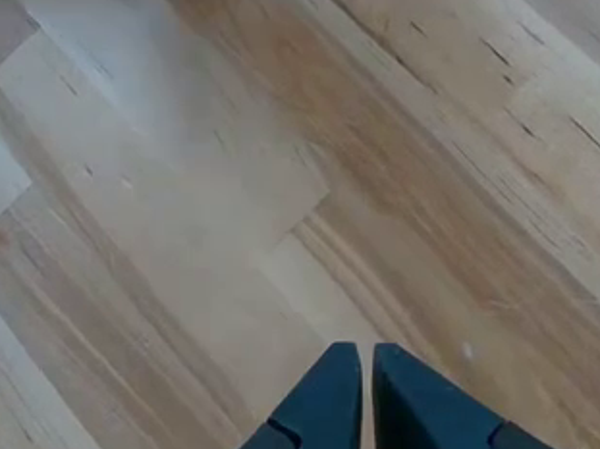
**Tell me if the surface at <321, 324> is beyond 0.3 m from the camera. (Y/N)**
N

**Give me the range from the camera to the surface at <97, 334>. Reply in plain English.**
It's about 0.231 m away.

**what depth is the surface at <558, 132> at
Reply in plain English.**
It's about 0.212 m away.

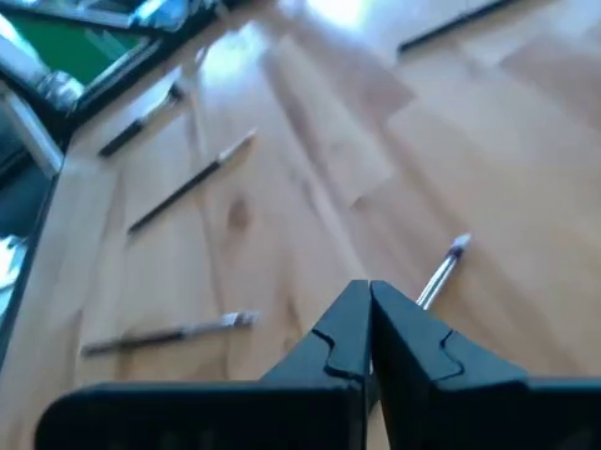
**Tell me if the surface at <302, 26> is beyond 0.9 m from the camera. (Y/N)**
N

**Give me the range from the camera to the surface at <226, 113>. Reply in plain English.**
It's about 0.410 m away.

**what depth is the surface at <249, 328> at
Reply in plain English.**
It's about 0.230 m away.

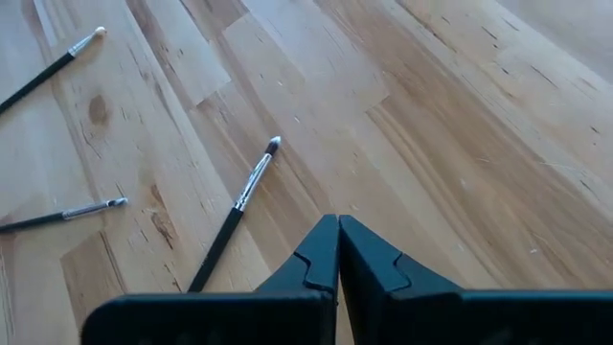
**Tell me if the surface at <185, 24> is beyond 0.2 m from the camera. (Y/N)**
Y

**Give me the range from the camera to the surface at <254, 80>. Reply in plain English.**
It's about 0.231 m away.

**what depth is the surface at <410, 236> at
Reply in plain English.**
It's about 0.172 m away.

